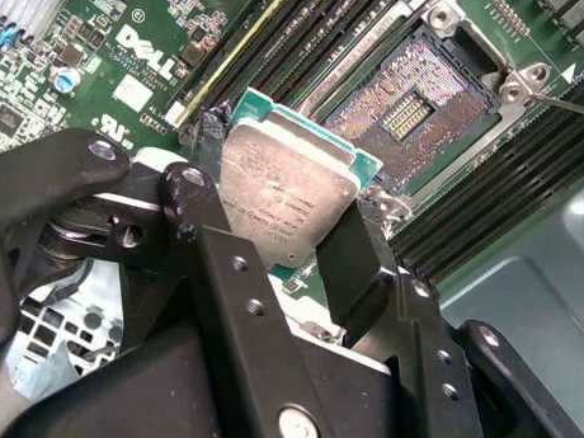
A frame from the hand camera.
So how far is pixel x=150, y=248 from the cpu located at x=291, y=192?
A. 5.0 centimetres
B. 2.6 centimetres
A.
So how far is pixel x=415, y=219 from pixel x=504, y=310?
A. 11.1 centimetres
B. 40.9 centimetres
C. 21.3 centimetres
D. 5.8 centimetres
D.
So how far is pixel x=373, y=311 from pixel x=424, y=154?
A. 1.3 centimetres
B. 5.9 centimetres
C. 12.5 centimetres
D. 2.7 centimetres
C.
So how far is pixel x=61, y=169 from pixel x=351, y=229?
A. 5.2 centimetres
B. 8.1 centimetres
B.
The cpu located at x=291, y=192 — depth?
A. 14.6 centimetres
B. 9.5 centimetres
A.
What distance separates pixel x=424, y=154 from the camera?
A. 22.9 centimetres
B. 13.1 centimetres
A.
